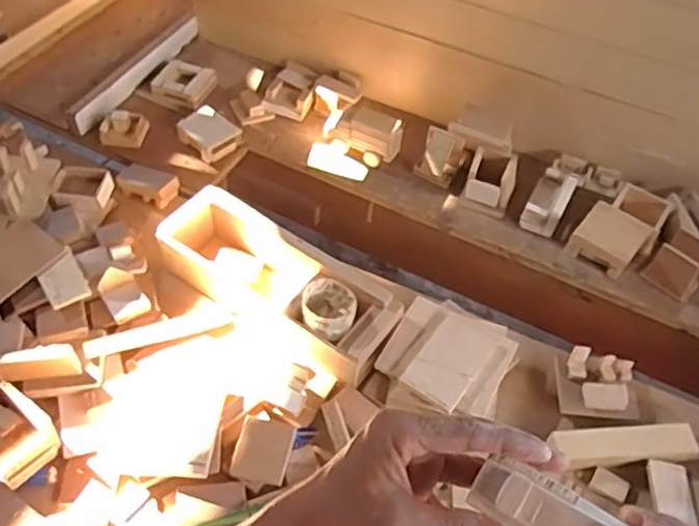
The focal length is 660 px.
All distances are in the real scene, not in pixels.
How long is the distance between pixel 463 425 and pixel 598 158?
2.451 feet

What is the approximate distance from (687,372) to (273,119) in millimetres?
790

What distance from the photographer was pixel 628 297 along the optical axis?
2.907ft

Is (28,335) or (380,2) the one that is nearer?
(28,335)

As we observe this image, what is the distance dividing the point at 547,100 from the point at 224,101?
1.656 feet

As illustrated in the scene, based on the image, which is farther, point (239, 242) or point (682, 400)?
point (239, 242)

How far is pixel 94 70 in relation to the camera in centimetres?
110.7

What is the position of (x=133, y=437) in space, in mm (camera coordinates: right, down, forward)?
(-247, 201, 734)

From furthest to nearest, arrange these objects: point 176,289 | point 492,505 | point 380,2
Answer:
point 380,2, point 176,289, point 492,505

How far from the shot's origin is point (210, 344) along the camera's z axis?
32.49 inches

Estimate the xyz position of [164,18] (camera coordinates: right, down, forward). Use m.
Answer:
(-0.326, -0.425, 1.182)

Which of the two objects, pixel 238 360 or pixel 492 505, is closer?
pixel 492 505

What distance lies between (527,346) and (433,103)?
0.490 meters

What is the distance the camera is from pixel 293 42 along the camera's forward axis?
1116 mm

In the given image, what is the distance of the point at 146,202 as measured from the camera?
3.218ft

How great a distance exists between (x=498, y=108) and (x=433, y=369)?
0.444 m

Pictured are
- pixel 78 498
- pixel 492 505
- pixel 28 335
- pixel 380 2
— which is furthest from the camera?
pixel 380 2

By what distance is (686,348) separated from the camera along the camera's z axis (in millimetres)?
1057

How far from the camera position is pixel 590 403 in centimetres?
77.8

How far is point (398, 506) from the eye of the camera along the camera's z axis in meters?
0.346

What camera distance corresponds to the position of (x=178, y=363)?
0.802 meters

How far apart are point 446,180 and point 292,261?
26.7 cm

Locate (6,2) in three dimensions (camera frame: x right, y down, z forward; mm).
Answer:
(-587, -440, 1148)
